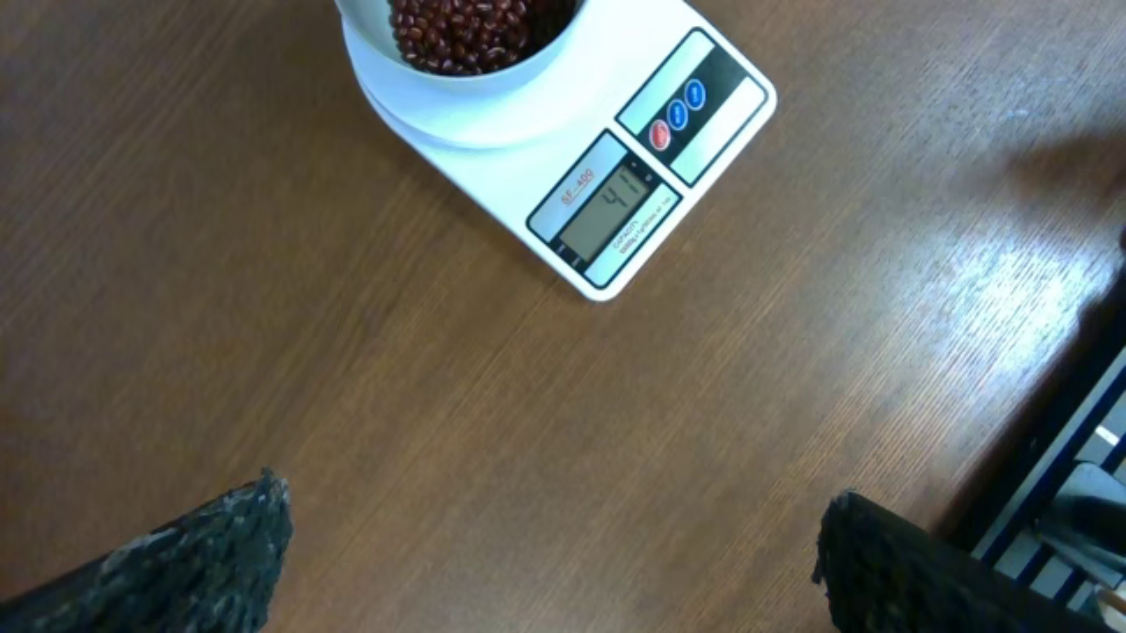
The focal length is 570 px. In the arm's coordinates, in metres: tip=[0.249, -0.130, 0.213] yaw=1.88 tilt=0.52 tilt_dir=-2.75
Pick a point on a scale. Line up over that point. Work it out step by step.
Scale: pixel (588, 150)
Spot straight below the gripper: (580, 402)
Error right in the image ≈ 0.003 m
Error up in the image ≈ 0.134 m
Image right, in the arm's axes = (cos(yaw), sin(yaw)) = (cos(1.88), sin(1.88)) = (-0.304, 0.953)
Image up, in the arm's axes = (-sin(yaw), cos(yaw)) = (-0.953, -0.304)
Move = error right * image right + error up * image up = 0.003 * (-0.304, 0.953) + 0.134 * (-0.953, -0.304) = (-0.129, -0.038) m
Target = tip + move = (0.249, -0.130) + (-0.129, -0.038) = (0.120, -0.168) m
Length of the move = sqrt((-0.129)^2 + (-0.038)^2) = 0.134 m
Lined up before the move (within 0.02 m)? 0.134 >= 0.02, so no
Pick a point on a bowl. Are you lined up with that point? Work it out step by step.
Bowl: pixel (365, 25)
Spot straight below the gripper: (580, 402)
Error right in the image ≈ -0.097 m
Error up in the image ≈ 0.173 m
Image right, in the arm's axes = (cos(yaw), sin(yaw)) = (cos(1.88), sin(1.88)) = (-0.304, 0.953)
Image up, in the arm's axes = (-sin(yaw), cos(yaw)) = (-0.953, -0.304)
Move = error right * image right + error up * image up = -0.097 * (-0.304, 0.953) + 0.173 * (-0.953, -0.304) = (-0.135, -0.145) m
Target = tip + move = (0.249, -0.130) + (-0.135, -0.145) = (0.114, -0.275) m
Length of the move = sqrt((-0.135)^2 + (-0.145)^2) = 0.198 m
Lined up (within 0.02 m)? 0.198 >= 0.02, so no
